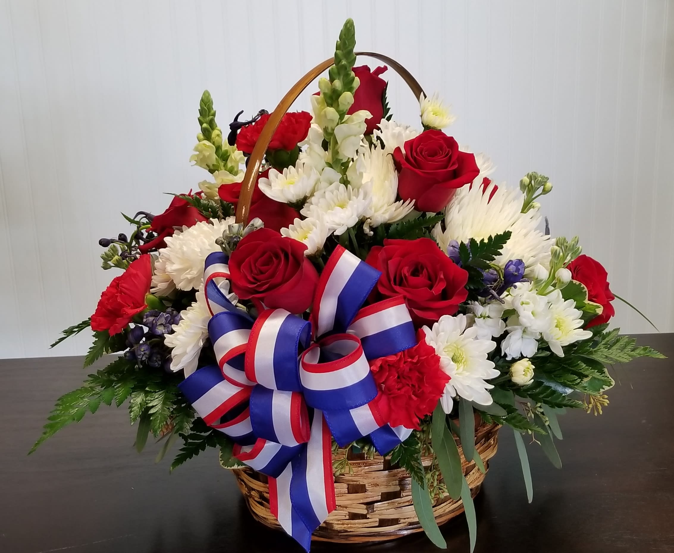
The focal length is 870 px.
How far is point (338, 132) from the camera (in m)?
0.657
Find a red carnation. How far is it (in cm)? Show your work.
Position in the image: (410, 384)
Endpoints: (405, 427), (420, 335)
Span in pixels = √((420 − 405)² + (427 − 335)²) = 93 px
True span ≈ 6.4 cm
Distance from the camera = focal length × true span / span in pixels = 870 × 6.4 / 93 = 59.9 cm
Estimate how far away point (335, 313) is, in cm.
64.1
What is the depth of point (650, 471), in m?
0.758
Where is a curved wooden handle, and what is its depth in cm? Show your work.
Position in the image: (282, 112)
Endpoints: (236, 219), (383, 54)
Span in pixels = √((383 − 236)² + (219 − 54)²) = 221 px
True span ≈ 17.0 cm
Distance from the camera = focal length × true span / span in pixels = 870 × 17.0 / 221 = 66.9 cm
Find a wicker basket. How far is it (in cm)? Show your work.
Position in the image: (373, 496)
Endpoints: (253, 516), (484, 478)
Span in pixels = √((484 − 253)² + (516 − 478)²) = 234 px
True span ≈ 18.3 cm
Distance from the camera = focal length × true span / span in pixels = 870 × 18.3 / 234 = 68.0 cm
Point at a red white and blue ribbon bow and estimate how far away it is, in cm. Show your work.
Position in the image: (301, 384)
Endpoints: (285, 529), (339, 246)
Span in pixels = √((339 − 285)² + (529 − 246)²) = 288 px
True span ≈ 20.7 cm
Distance from the camera = focal length × true span / span in pixels = 870 × 20.7 / 288 = 62.5 cm
